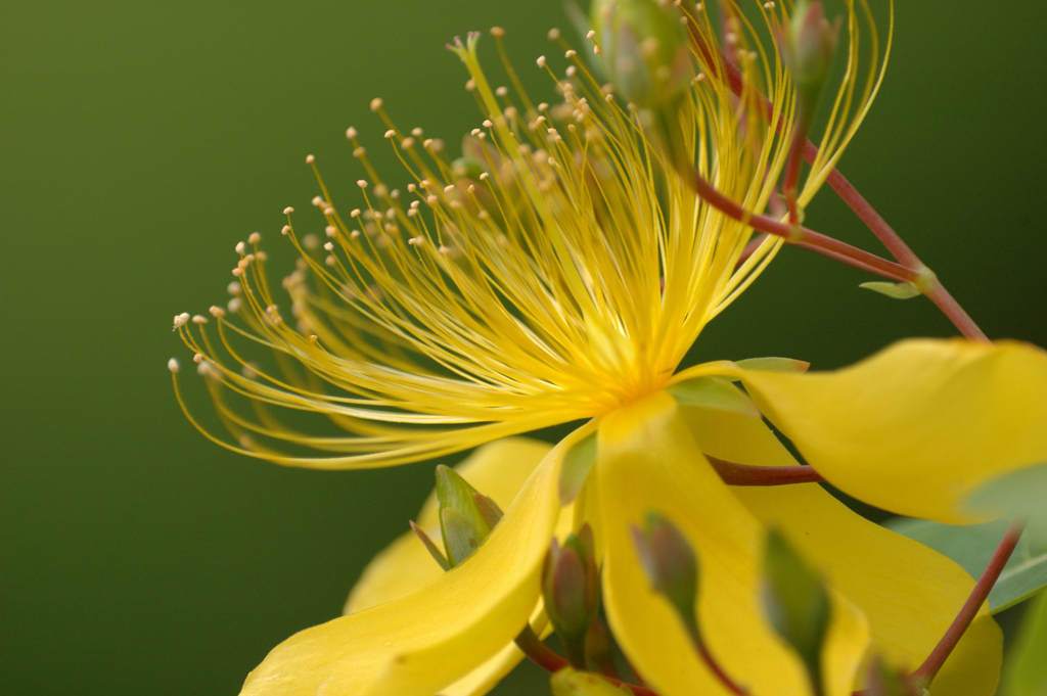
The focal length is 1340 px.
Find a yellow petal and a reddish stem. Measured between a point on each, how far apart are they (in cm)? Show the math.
Yellow petal: pixel (861, 560), depth ≈ 7.1 cm
Reddish stem: pixel (841, 190), depth ≈ 7.1 cm
Difference in the image plane ≈ 2.0 cm
Depth difference = 7.1 - 7.1 = 0.0 cm
Total distance = sqrt(difference in the image plane^2 + depth difference^2) = sqrt(2.0^2 + 0.0^2) = 2.0 cm
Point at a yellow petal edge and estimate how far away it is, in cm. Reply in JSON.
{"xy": [429, 614], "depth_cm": 7.2}
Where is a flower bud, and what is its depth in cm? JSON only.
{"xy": [572, 592], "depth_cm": 6.3}
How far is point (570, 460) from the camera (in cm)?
7.2
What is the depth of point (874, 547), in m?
0.072
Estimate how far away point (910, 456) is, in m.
0.060
